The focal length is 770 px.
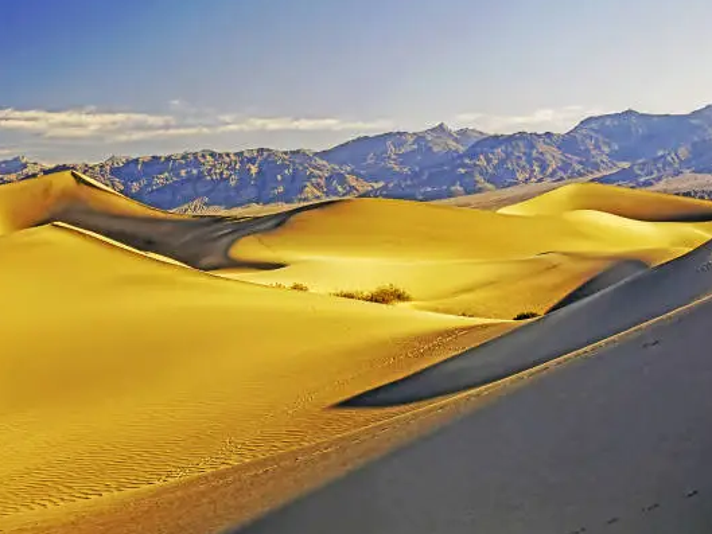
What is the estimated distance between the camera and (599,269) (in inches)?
1278

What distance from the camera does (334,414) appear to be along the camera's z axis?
36.5 feet

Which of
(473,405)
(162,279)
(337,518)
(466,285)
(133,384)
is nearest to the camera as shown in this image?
(337,518)

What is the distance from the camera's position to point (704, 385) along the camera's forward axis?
6.47 m

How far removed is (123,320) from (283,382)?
18.3 ft

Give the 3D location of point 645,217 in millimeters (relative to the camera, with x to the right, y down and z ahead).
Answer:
(29144, -5021, 77744)

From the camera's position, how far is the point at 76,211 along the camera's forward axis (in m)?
65.9

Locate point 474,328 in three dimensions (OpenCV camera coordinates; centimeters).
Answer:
(268, 140, 1743)

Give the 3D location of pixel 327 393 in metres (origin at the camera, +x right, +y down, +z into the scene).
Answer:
(-0.46, 2.06, 12.51)

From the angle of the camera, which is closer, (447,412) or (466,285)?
(447,412)

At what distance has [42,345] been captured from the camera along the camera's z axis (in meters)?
15.7

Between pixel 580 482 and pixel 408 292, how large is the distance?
25.6m

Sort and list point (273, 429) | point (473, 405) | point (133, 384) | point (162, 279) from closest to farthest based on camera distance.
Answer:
point (473, 405)
point (273, 429)
point (133, 384)
point (162, 279)

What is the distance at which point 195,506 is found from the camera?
23.3 feet

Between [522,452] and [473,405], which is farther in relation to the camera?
[473,405]

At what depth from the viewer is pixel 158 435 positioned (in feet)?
36.6

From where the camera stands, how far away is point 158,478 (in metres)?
9.33

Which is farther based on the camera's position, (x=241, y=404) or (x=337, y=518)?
(x=241, y=404)

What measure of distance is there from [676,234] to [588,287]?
117ft

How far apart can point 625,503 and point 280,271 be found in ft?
101

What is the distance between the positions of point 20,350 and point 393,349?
24.6 feet

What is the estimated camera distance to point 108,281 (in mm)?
20714

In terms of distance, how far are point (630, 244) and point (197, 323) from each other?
43.7 metres
